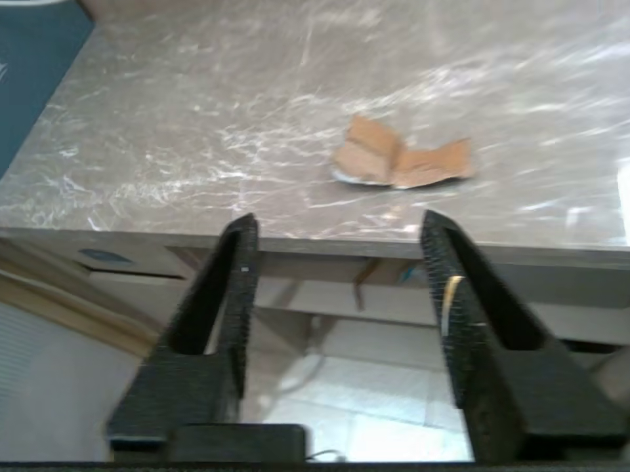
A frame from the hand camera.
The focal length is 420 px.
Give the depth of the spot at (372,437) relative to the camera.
Roughly 43.7 in.

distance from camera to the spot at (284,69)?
Roughly 24.6 in.

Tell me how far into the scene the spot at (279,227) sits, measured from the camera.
Roughly 18.9 in.

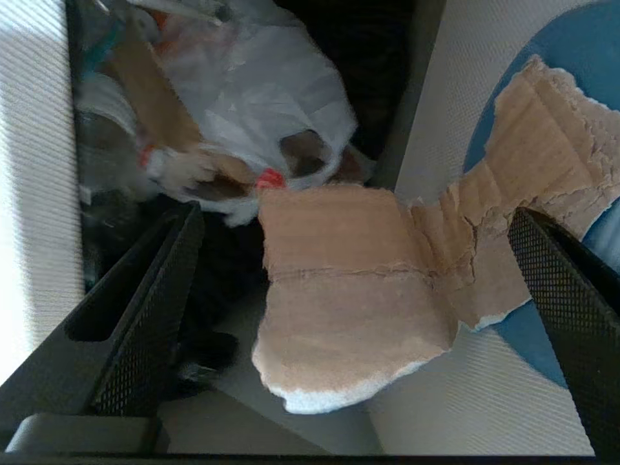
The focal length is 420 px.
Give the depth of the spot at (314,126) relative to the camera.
Roughly 12.6 in.

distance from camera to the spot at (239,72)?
Roughly 12.0 in.

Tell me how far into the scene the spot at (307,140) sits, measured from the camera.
Roughly 12.8 in.

